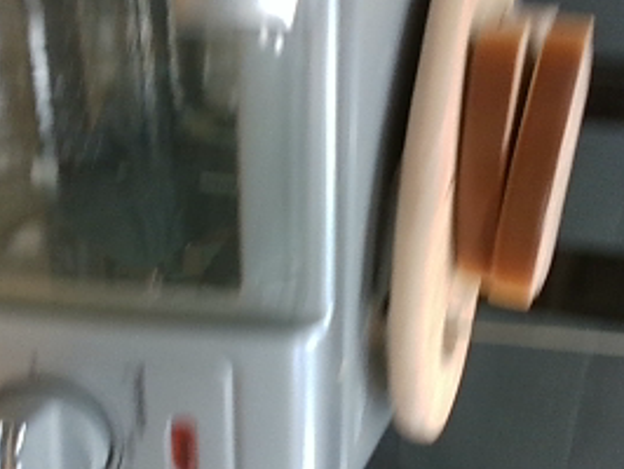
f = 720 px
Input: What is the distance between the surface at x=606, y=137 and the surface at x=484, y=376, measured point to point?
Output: ~185 mm
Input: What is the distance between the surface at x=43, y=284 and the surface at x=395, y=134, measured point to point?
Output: ~109 mm
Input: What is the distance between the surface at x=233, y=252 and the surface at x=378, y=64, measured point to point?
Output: ~62 mm
